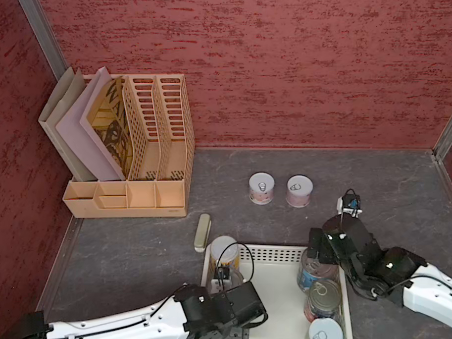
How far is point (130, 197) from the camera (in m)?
1.048
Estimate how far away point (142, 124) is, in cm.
116.8
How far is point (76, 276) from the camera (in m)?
0.939
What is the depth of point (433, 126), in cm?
119.8
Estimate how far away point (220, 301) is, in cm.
61.3
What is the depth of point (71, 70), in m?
1.016
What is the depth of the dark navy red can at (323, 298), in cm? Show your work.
True size ≈ 8.3 cm
Endpoints: (323, 279), (323, 317)
Size in pixels = 317 - 279 = 38 px
Focal length ≈ 360 px
Distance from the camera = focal length * true size / size in pixels = 360 * 8.3 / 38 = 78.6 cm
